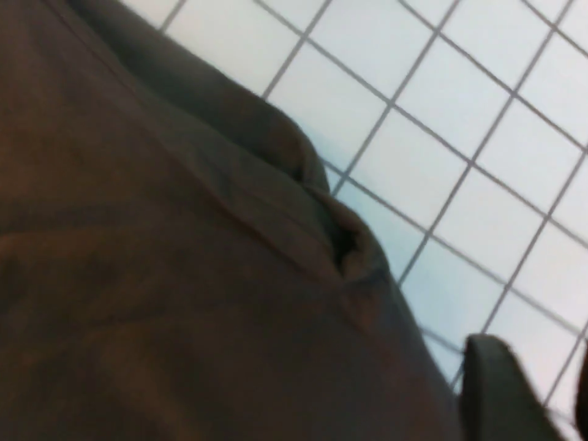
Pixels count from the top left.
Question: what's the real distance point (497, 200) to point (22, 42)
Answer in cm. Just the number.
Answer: 20.1

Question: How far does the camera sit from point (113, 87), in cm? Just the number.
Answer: 21.8

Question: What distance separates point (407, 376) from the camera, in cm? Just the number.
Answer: 23.6

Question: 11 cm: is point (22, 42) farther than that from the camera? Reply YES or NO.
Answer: YES

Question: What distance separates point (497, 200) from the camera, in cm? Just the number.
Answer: 24.7

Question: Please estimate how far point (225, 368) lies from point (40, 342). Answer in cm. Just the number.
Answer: 6.9

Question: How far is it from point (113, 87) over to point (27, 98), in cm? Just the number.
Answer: 3.0

